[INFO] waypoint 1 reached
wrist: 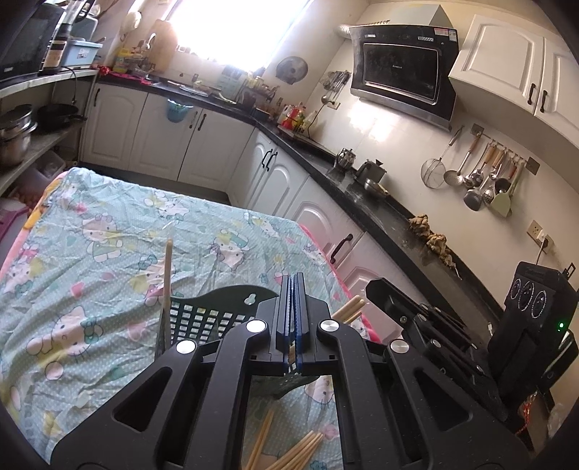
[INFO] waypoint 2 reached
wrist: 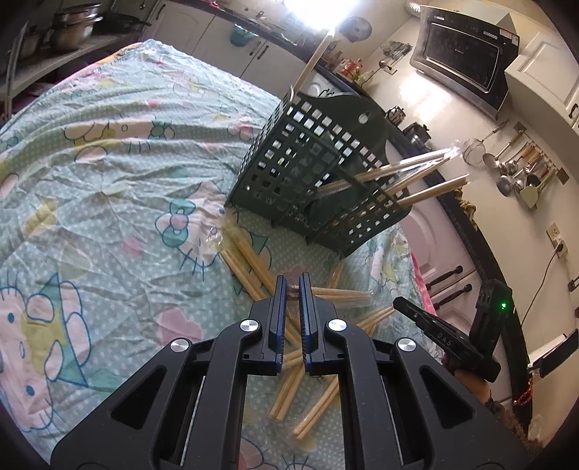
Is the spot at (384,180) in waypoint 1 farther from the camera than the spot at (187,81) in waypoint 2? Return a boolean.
true
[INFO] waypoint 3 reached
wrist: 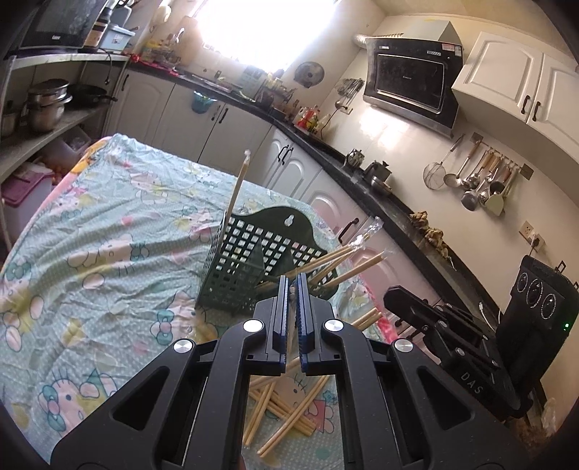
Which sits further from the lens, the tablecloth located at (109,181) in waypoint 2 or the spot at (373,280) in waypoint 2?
the spot at (373,280) in waypoint 2
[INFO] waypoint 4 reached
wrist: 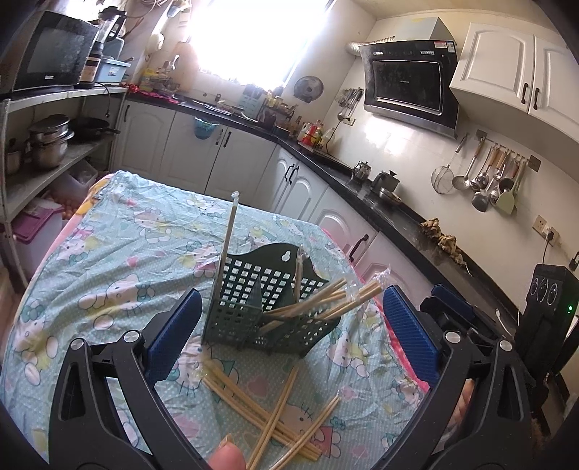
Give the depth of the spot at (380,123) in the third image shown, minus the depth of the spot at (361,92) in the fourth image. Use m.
-0.261 m
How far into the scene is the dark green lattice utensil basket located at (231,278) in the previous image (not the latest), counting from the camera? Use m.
0.261 m
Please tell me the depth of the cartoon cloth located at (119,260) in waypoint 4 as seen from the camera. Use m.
0.306 m
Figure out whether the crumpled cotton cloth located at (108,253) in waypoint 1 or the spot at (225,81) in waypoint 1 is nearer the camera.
the crumpled cotton cloth located at (108,253) in waypoint 1
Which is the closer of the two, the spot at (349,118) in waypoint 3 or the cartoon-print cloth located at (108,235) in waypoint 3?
the cartoon-print cloth located at (108,235) in waypoint 3
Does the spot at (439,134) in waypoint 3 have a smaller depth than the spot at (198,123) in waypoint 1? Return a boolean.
true
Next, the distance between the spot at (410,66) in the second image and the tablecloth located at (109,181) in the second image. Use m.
2.052 m
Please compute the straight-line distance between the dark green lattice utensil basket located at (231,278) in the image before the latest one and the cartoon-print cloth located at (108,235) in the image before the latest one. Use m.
0.213 m
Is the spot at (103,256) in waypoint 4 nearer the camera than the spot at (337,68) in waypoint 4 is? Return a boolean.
true
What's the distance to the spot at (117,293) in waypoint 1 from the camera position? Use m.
0.253 m
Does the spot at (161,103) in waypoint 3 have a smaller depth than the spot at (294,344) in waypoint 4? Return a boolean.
false
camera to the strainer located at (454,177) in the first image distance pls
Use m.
0.859 m
